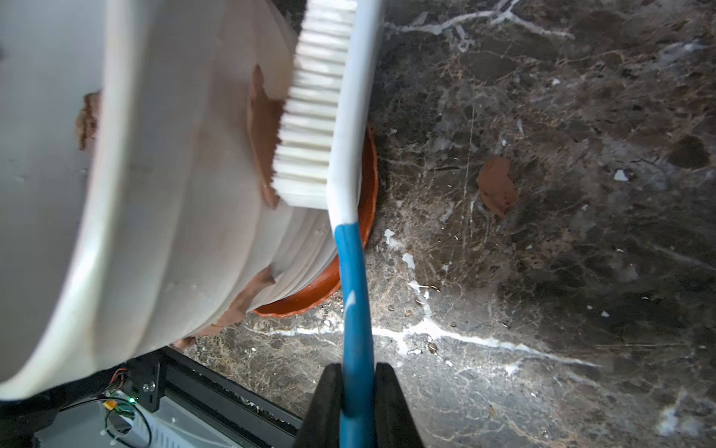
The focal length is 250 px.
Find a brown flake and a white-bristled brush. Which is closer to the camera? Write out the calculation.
Brown flake: at (497, 185), depth ≈ 17.5 cm
White-bristled brush: at (314, 116), depth ≈ 9.3 cm
Compare the depths: 9.3 < 17.5
Closer to the camera: white-bristled brush
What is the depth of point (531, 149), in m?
0.168
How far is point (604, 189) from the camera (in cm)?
15.3
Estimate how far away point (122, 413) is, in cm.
33.4
